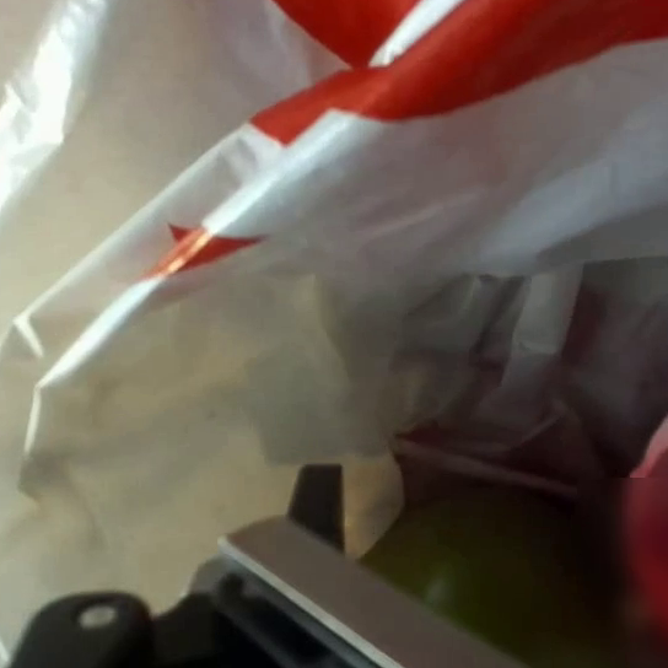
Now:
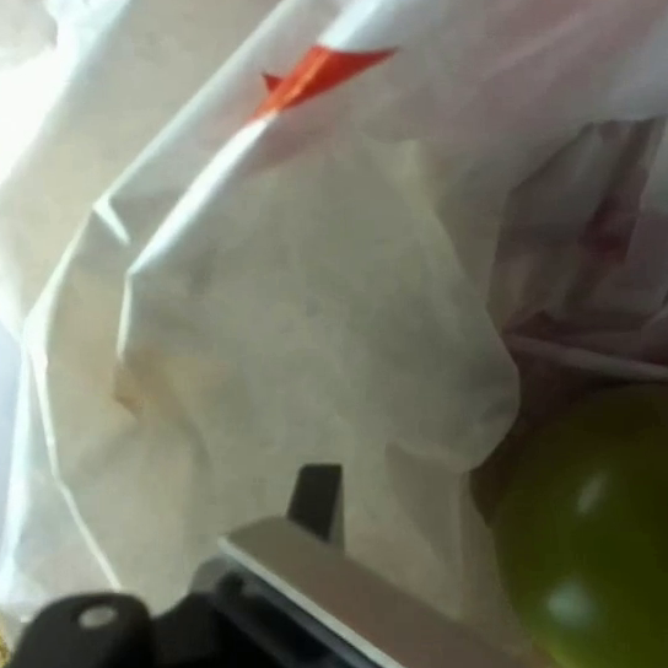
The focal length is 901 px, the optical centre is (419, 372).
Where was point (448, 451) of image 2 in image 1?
hidden
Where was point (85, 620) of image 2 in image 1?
on the gripper
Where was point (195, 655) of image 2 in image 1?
on the gripper
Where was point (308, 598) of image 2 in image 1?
on the gripper
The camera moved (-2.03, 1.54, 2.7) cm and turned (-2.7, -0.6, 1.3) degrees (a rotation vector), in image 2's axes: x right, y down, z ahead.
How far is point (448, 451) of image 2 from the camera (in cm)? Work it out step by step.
In image 1: hidden, so can't triangulate
Depth ≈ 18.5 cm
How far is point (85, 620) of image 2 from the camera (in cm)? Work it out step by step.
In image 1: it moves with the camera, so can't triangulate
Depth ≈ 9.9 cm
